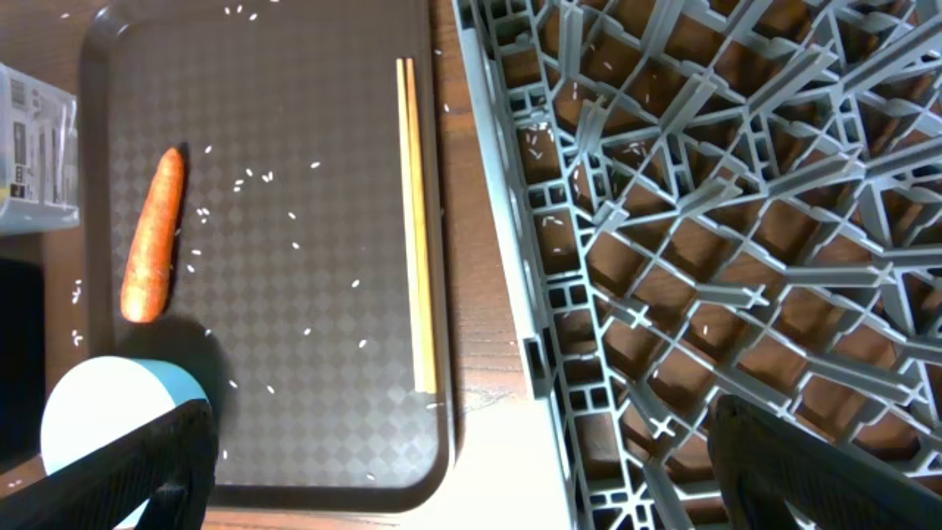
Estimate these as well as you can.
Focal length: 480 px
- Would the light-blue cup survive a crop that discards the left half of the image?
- No
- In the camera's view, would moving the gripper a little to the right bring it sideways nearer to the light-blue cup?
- No
